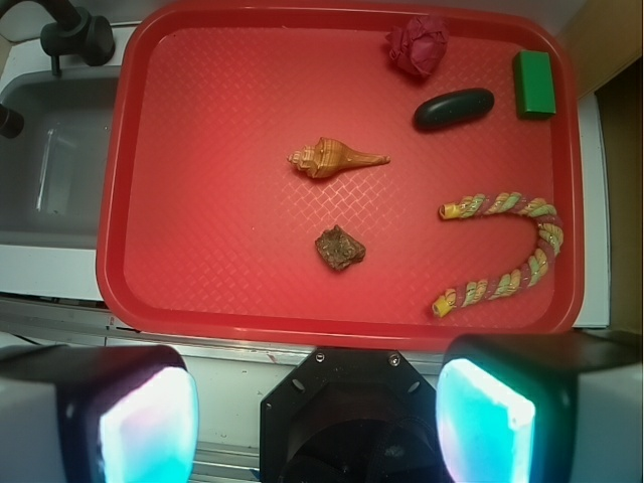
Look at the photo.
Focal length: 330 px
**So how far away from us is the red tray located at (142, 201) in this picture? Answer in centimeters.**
I'd say 29.3 cm.

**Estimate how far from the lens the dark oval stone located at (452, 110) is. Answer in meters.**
About 0.274 m.

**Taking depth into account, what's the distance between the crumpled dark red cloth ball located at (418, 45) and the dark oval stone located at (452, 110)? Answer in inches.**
2.4 in

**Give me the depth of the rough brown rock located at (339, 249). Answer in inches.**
The camera is 10.6 in from the rough brown rock located at (339, 249).

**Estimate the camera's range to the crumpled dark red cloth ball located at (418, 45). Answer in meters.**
About 0.263 m.

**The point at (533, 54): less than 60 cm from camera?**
Yes.

